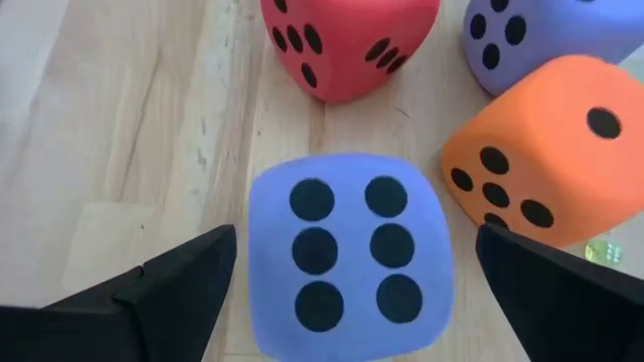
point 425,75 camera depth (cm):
24
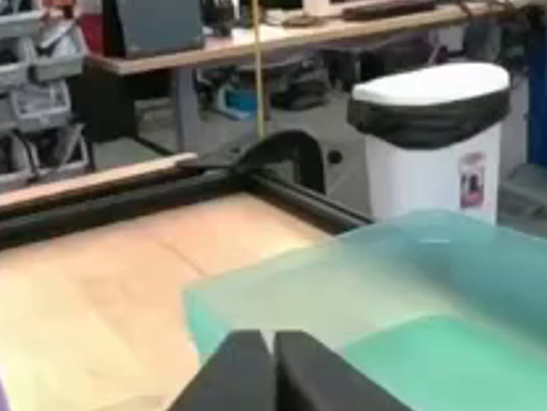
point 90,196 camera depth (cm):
87
